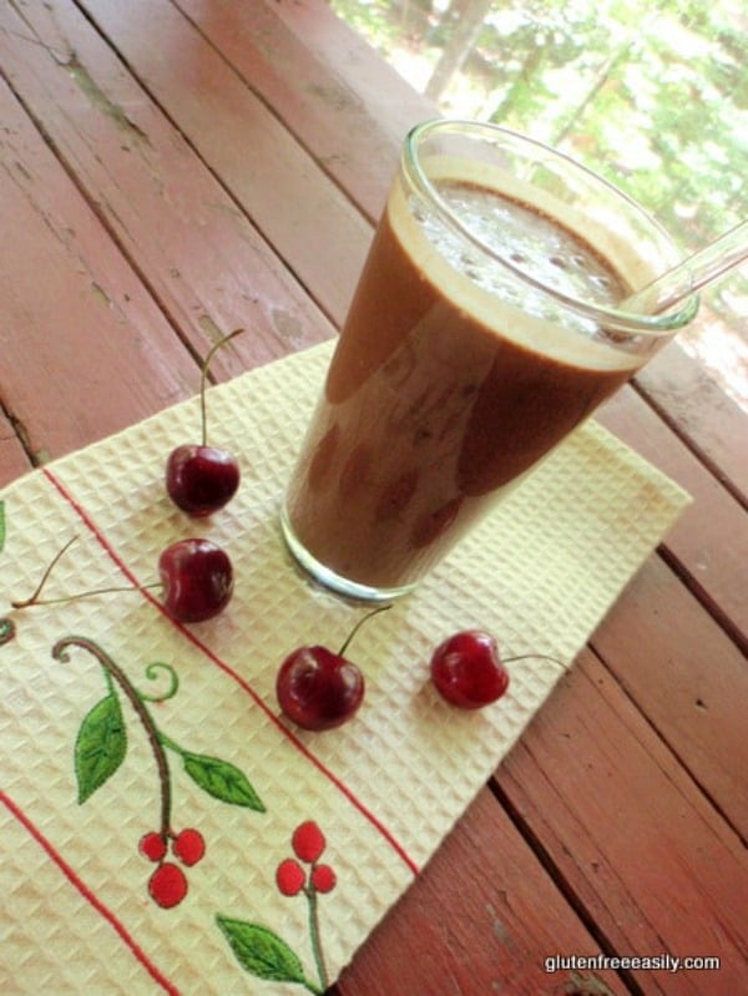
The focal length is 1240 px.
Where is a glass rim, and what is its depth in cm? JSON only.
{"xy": [566, 299], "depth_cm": 30.1}
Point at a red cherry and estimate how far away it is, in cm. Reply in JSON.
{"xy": [203, 461], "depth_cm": 37.5}
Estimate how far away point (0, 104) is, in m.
0.474
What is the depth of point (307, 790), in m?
0.338
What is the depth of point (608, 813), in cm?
36.5
